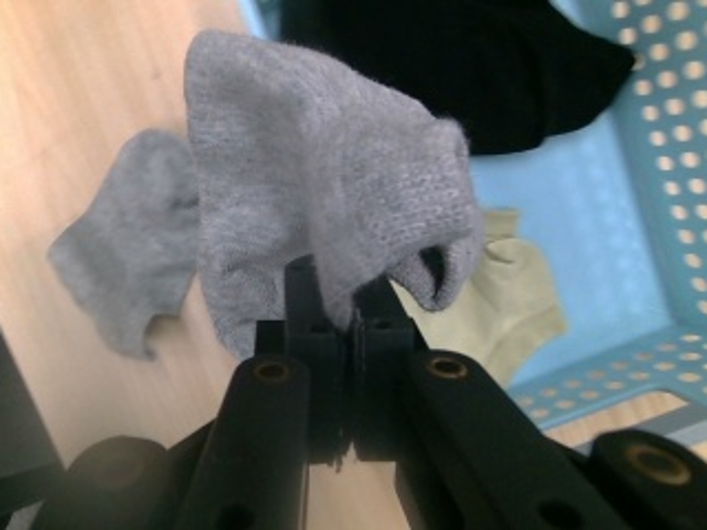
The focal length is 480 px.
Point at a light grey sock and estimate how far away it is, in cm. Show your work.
Pixel: (122, 257)
Endpoints: (90, 203), (191, 275)
Apparent size = sqrt((191 - 90)**2 + (275 - 203)**2) = 124 px
Physical size ~ 7.5 cm
Distance from the camera = focal length * physical size / apparent size = 480 * 7.5 / 124 = 29.0 cm
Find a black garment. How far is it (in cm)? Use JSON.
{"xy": [507, 71], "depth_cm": 26.5}
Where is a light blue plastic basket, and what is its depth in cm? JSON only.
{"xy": [630, 193], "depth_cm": 29.3}
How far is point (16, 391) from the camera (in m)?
0.389
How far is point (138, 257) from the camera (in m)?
0.288
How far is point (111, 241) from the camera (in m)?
0.289
